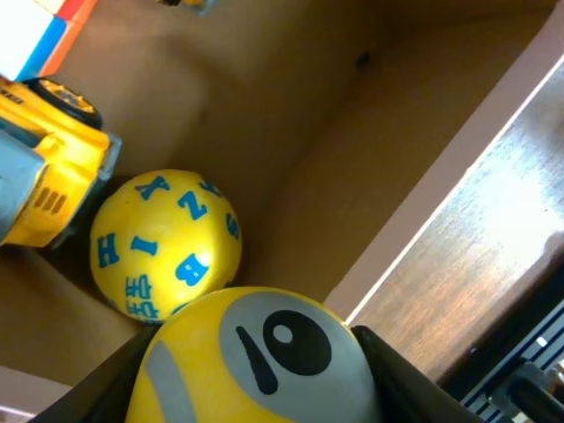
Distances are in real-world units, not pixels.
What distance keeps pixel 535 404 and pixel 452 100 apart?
28.7 cm

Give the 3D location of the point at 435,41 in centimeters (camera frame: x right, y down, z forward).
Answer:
(6.4, -7.1, 16.4)

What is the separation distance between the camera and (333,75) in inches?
7.73

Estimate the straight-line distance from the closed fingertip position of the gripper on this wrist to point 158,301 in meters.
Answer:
0.060

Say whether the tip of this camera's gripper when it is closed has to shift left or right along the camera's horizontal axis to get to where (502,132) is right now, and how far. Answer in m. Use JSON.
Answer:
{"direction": "right", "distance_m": 0.072}

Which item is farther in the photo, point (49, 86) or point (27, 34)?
point (49, 86)

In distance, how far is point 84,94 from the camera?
0.533 feet

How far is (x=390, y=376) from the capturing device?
6.9 centimetres

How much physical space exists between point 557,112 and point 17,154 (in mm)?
299

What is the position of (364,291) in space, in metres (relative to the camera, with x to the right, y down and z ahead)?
(0.027, 0.027, 0.127)

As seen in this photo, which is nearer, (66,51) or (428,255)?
(66,51)

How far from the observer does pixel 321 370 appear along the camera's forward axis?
0.238 feet

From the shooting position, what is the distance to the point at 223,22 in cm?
17.1

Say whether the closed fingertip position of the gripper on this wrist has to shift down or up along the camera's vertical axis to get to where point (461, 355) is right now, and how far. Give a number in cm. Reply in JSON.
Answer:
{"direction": "down", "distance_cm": 8.5}

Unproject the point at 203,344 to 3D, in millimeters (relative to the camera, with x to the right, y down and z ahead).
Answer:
(-15, 25, 71)

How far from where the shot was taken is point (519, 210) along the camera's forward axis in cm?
27.9

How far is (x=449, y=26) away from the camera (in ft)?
0.526

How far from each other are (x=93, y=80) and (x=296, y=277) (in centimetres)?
12.2

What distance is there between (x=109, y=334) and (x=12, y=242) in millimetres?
51

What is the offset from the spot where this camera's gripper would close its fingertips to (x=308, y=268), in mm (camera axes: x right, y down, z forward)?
(17, -11, 58)

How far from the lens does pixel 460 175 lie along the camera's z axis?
12.0 cm

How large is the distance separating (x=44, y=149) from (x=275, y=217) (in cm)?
10.9

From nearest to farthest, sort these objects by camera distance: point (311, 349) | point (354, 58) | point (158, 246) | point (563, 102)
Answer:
point (311, 349), point (158, 246), point (354, 58), point (563, 102)

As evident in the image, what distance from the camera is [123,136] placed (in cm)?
17.4

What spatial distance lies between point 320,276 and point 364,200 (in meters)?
0.034

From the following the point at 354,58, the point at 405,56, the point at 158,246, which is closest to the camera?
the point at 158,246
